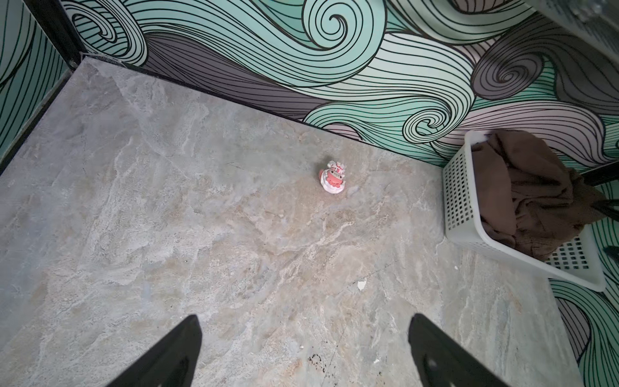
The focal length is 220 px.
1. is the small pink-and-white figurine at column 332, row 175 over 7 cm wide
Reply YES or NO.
NO
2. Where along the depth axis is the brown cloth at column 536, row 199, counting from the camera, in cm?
Roughly 49.7 cm.
